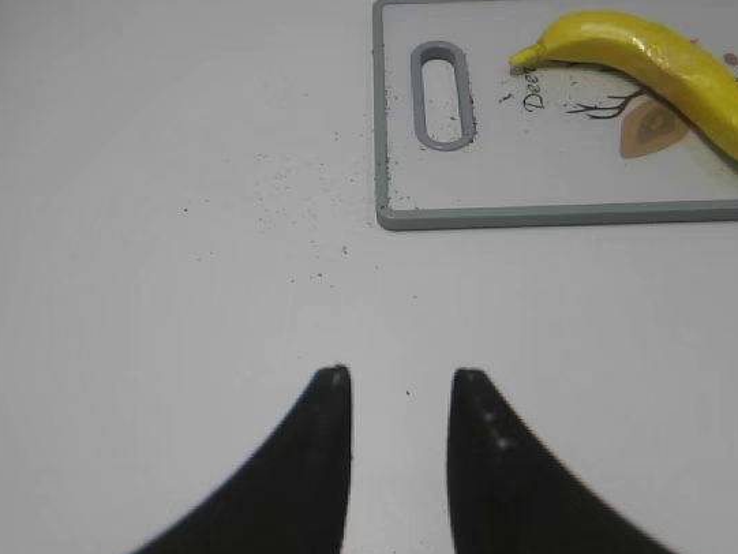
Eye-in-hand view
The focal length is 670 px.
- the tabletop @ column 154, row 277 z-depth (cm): 39.9
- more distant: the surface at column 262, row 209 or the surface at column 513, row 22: surface at column 513, row 22
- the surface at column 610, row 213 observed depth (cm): 39.4
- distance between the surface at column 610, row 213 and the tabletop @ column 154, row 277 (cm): 27.2
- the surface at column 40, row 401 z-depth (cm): 36.0
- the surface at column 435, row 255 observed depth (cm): 39.2
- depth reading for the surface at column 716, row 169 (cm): 40.5
